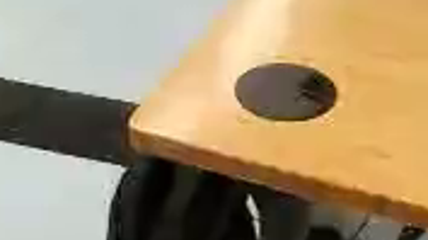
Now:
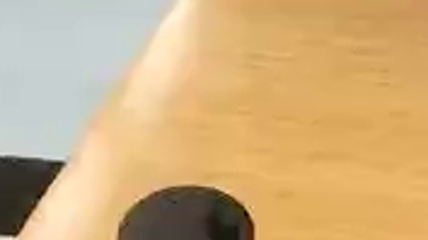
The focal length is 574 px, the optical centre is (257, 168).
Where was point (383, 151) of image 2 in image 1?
out of view
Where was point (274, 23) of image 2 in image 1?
out of view
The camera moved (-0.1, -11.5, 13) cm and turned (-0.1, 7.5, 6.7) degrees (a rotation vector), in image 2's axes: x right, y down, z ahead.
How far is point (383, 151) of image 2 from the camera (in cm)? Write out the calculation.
In image 1: out of view, so can't triangulate
Estimated depth: about 47.5 cm
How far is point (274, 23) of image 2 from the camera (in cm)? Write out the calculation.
In image 1: out of view, so can't triangulate
Estimated depth: about 63.8 cm
